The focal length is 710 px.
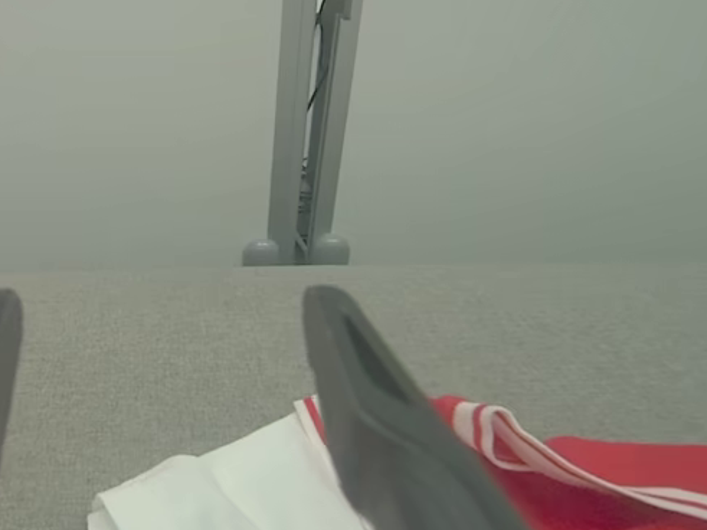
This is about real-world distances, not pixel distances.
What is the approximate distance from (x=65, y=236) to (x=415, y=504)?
0.712 meters

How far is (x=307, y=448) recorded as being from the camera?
0.969ft

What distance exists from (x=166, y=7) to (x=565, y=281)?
0.407 meters

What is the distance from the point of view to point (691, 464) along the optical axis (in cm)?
29.7

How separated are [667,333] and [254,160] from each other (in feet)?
1.346

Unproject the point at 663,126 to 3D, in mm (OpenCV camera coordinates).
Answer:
(305, -141, 802)

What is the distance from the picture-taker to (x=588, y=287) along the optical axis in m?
0.494

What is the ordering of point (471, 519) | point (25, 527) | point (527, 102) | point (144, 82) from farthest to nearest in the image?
point (527, 102) > point (144, 82) > point (25, 527) > point (471, 519)

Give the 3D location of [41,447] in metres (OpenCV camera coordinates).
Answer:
(-0.136, 0.082, 0.292)

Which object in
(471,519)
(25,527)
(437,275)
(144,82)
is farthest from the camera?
(144,82)

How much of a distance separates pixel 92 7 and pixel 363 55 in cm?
26.1

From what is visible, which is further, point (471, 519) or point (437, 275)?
point (437, 275)

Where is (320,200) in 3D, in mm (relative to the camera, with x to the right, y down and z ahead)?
(-36, -68, 772)

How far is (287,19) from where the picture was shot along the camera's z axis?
657mm

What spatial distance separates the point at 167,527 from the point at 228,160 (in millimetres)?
520

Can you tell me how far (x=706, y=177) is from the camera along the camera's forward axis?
84.3cm

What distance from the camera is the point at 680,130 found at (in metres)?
0.807

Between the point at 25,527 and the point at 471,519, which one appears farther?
the point at 25,527

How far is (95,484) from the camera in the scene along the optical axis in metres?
0.280

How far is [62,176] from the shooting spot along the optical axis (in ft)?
2.232

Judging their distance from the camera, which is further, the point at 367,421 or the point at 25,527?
the point at 25,527

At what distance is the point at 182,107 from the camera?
26.54 inches

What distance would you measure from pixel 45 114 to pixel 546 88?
0.494m
